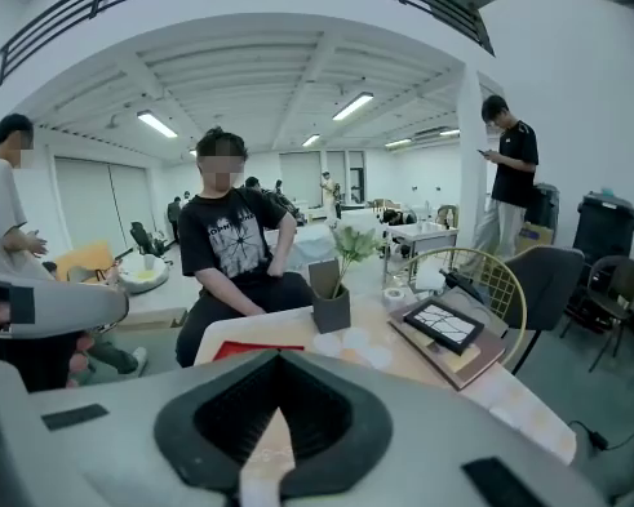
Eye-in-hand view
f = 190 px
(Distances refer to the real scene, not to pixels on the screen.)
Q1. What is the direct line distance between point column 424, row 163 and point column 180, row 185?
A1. approximately 627 cm

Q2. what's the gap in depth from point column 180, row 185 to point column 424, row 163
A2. approximately 92 cm

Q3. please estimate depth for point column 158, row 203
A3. approximately 368 cm

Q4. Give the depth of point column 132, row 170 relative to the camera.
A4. approximately 300 cm

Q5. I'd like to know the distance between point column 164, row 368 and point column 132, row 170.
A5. approximately 459 cm

